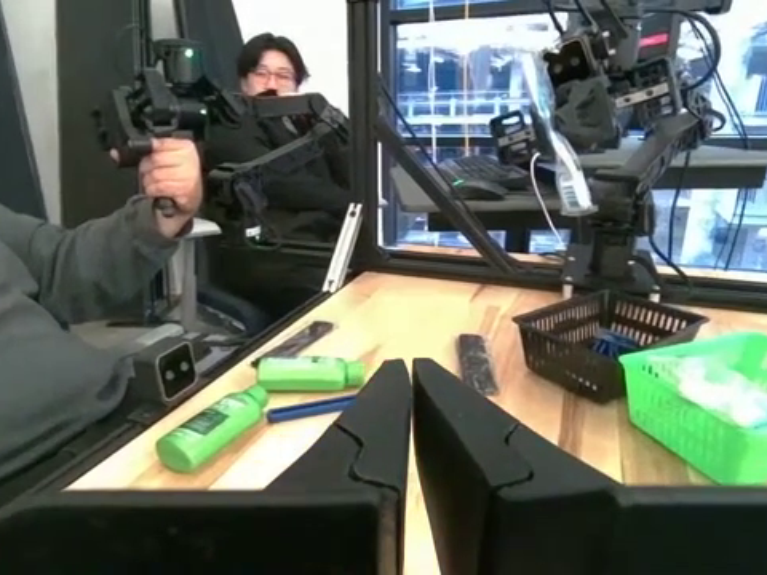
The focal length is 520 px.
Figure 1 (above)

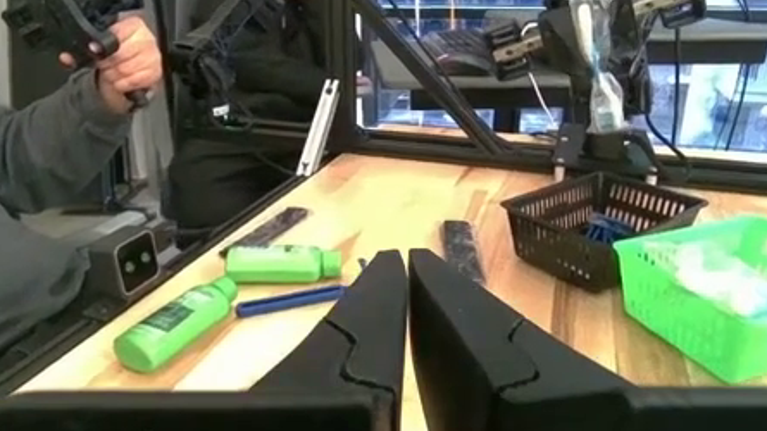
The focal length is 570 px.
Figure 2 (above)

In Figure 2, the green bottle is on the left.
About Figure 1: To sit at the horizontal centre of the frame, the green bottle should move right.
